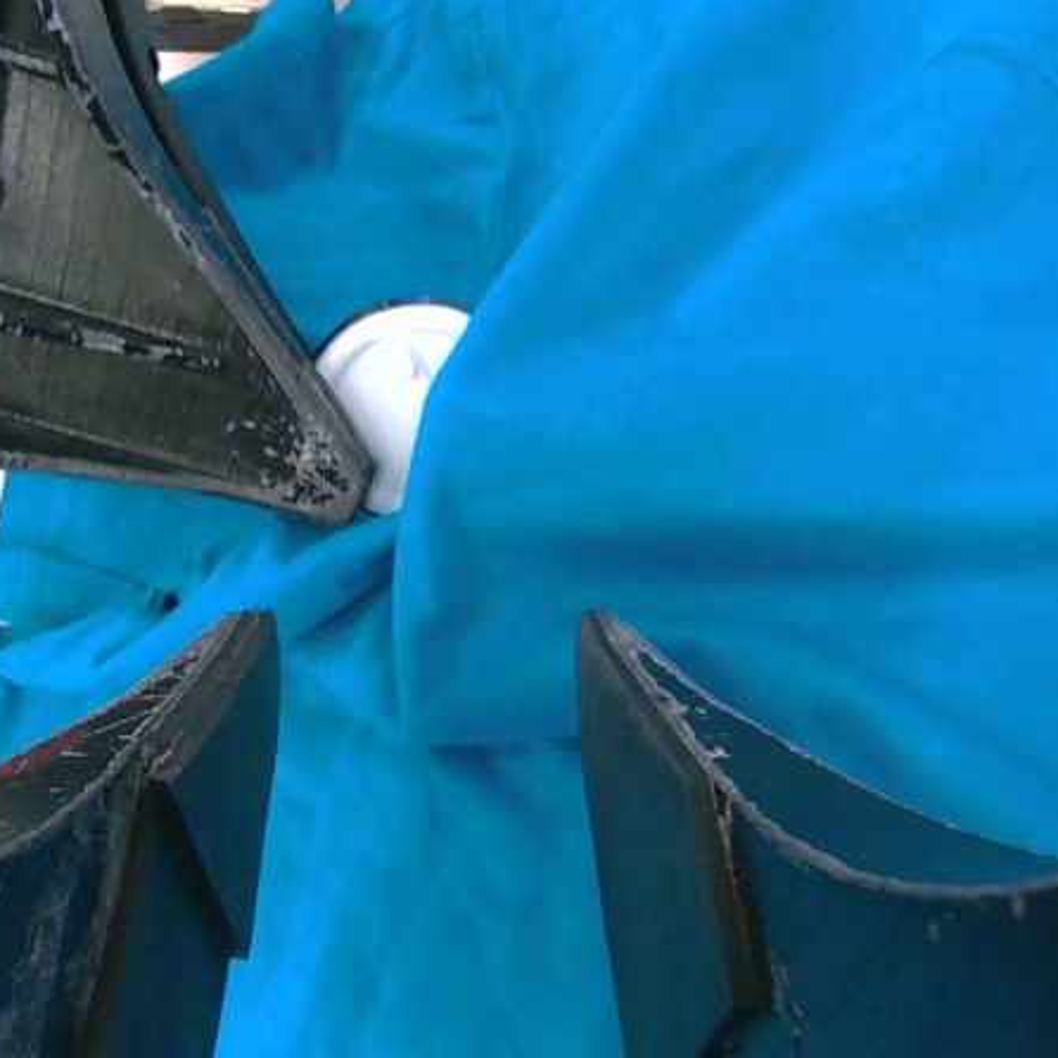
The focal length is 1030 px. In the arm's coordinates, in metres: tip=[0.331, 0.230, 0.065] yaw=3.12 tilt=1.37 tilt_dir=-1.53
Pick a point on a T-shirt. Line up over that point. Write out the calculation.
T-shirt: at (926, 217)
Spot straight below the gripper: (482, 714)
Gap right in the picture: about 0.095 m
Gap up in the picture: about 0.099 m
Picture right, in the arm's axes = (cos(yaw), sin(yaw)) = (cos(3.12), sin(3.12)) = (-1.000, 0.022)
Picture up, in the arm's axes = (-sin(yaw), cos(yaw)) = (-0.022, -1.000)
Move = gap right * picture right + gap up * picture up = 0.095 * (-1.000, 0.022) + 0.099 * (-0.022, -1.000) = (-0.097, -0.097) m
Goal = tip + move = (0.331, 0.230) + (-0.097, -0.097) = (0.234, 0.133) m
Distance to move = sqrt((-0.097)^2 + (-0.097)^2) = 0.137 m
Lined up before the move (within 0.02 m)? 0.137 >= 0.02, so no
